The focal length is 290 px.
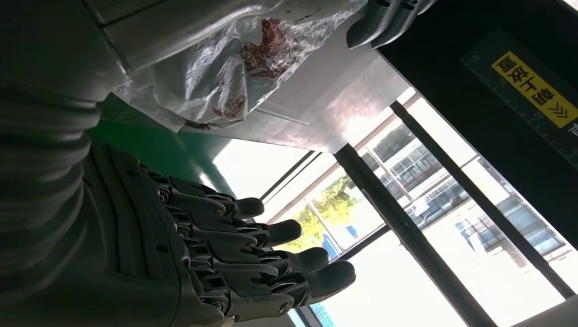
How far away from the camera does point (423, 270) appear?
2610 millimetres

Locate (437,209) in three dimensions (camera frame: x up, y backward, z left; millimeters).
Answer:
(-383, -2636, -1347)

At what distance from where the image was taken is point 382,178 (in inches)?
113.44

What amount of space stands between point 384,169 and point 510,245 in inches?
46.36

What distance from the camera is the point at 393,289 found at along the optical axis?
272.1cm

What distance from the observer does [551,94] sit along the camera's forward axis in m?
0.296

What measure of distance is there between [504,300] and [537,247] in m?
0.495

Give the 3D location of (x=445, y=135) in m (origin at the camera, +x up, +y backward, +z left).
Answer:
(0.287, -2.680, -1.438)

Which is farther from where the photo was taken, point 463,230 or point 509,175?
point 463,230

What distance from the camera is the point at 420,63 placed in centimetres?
35.8

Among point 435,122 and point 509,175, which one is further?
point 435,122

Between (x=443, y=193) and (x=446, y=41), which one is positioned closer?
(x=446, y=41)

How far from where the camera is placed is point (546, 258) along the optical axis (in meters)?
2.258

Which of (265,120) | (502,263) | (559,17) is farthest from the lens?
(502,263)

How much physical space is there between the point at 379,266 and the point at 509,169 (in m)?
2.728

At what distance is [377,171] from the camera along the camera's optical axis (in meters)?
2.928

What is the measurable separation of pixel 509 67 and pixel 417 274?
8.946 feet

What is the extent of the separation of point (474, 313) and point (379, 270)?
2.634 feet

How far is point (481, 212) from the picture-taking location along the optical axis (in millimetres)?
2485

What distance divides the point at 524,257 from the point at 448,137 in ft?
3.739

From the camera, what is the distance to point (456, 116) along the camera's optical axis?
1.108 feet

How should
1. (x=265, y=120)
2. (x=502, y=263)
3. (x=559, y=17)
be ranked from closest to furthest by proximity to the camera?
(x=559, y=17), (x=265, y=120), (x=502, y=263)

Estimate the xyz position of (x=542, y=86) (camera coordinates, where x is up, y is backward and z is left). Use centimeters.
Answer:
(8.4, -30.0, -26.1)
